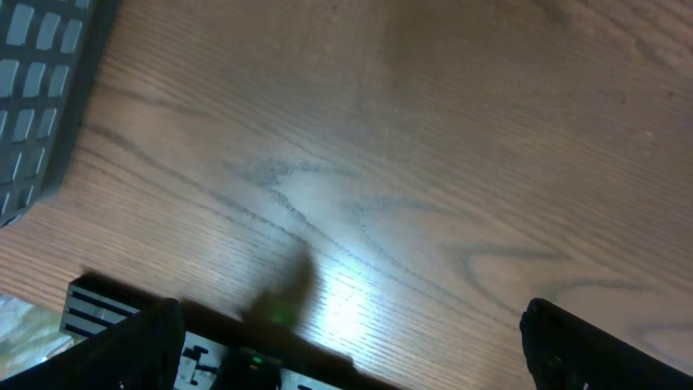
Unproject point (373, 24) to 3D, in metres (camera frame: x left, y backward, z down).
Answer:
(-0.020, -0.301, -0.147)

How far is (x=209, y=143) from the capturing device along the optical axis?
0.332 meters

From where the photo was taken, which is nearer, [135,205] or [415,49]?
[415,49]

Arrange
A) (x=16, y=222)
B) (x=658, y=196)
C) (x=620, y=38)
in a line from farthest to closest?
(x=16, y=222) > (x=658, y=196) > (x=620, y=38)

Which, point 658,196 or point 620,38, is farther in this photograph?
point 658,196

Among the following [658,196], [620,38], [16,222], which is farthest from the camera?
[16,222]

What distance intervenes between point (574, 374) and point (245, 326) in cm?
35.7

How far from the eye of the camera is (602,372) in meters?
0.063

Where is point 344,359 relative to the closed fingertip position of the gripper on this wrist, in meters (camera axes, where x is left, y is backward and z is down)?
(0.004, -0.282, 0.142)

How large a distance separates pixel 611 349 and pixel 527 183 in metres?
0.286

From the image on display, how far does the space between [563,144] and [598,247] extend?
0.108 m

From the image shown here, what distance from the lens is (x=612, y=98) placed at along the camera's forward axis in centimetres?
30.5

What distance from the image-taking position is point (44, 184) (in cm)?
32.6

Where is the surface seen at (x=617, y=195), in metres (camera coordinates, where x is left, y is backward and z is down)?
(-0.250, -0.323, 0.000)

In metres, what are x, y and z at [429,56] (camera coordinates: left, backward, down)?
(-0.070, -0.304, -0.121)

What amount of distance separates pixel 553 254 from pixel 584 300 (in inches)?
2.41

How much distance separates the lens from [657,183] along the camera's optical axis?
1.048 feet

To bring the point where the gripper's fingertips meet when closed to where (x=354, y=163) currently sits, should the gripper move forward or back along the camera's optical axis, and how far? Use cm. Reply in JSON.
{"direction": "forward", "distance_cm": 23.4}

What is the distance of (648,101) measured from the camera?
0.996 feet

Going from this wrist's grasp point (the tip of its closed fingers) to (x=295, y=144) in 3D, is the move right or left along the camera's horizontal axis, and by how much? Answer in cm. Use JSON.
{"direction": "left", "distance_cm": 4.9}

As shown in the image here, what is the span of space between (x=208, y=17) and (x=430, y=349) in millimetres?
386

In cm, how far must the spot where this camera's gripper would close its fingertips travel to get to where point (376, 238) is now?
25.1

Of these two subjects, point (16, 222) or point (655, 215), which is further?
point (16, 222)

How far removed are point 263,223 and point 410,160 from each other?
6.10 inches

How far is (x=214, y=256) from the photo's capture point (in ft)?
1.173

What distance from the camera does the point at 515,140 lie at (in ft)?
1.040

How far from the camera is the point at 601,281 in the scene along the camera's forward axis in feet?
1.124
